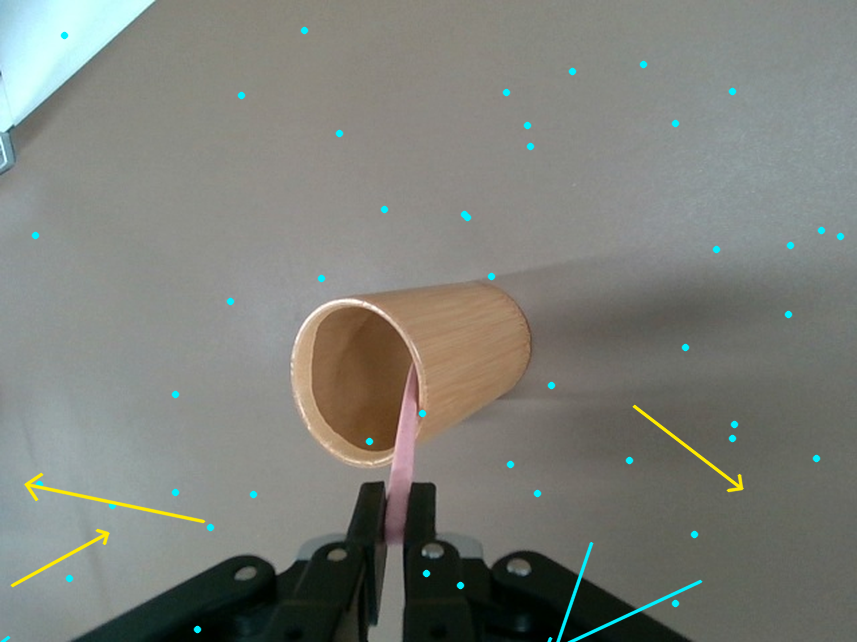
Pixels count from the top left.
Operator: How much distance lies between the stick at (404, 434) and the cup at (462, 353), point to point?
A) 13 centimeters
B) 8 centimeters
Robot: B) 8 centimeters
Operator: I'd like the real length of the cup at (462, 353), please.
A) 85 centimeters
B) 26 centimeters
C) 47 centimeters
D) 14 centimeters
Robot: D) 14 centimeters
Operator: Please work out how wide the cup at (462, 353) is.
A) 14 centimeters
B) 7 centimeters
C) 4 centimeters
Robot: B) 7 centimeters
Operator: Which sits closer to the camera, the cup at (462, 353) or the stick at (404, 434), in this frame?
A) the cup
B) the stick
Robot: B) the stick
